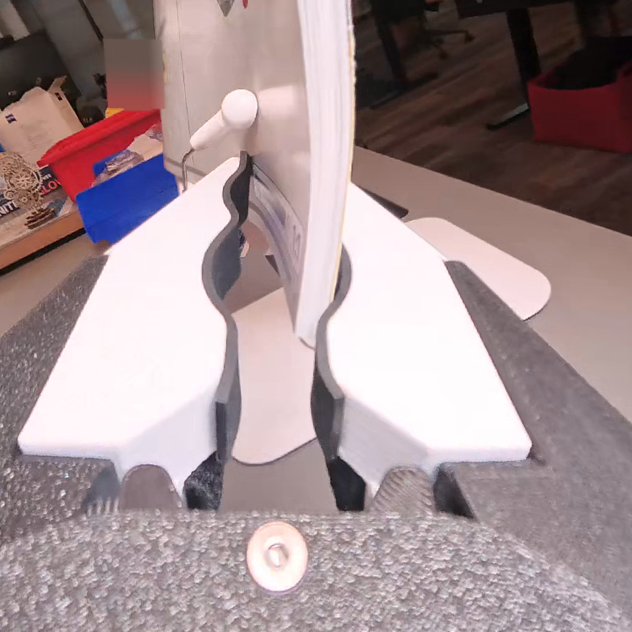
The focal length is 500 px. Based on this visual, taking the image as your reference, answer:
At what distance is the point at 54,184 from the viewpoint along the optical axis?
44.11 inches

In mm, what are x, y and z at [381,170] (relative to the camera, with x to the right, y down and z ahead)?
(76, -178, 575)

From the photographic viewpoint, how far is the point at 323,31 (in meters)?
0.071

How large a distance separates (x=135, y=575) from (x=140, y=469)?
0.013m

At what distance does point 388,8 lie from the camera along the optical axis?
3.224 metres

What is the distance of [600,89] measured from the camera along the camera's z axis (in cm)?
164.3

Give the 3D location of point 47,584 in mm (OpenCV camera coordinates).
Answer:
(-26, 24, 53)

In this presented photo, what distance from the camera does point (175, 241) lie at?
96mm

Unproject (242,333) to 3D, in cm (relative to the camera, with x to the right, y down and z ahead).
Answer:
(-6.1, 0.8, 41.4)

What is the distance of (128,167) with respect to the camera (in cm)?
67.4

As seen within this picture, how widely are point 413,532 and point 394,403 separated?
0.018 m

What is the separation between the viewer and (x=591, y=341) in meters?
0.288

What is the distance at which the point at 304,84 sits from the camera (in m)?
0.076

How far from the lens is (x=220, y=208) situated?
0.104m
